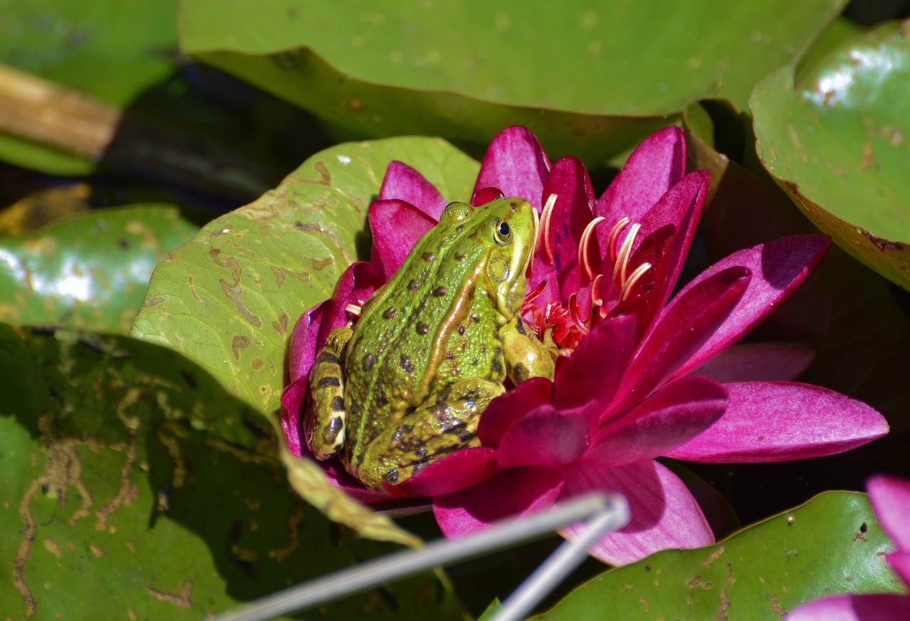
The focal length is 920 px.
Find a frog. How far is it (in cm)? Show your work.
Pixel: (429, 347)
Opposite edges: (345, 467), (530, 205)
Span in pixels = √((530 − 345)² + (467 − 205)²) = 321 px
Physical span ≈ 6.6 cm
Depth = focal length × physical span ÷ span in pixels = 920 × 6.6 ÷ 321 = 18.9 cm
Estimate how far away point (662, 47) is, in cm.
24.5
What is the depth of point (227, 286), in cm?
18.6
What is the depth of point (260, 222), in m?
0.201
